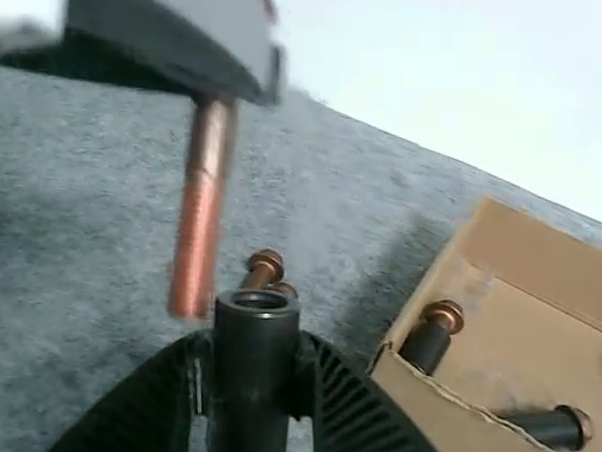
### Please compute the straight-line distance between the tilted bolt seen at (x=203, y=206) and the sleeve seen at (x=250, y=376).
3.6 centimeters or so.

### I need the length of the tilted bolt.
My estimate is 4.7 centimeters.

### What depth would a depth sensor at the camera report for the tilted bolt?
Around 10.9 centimeters.

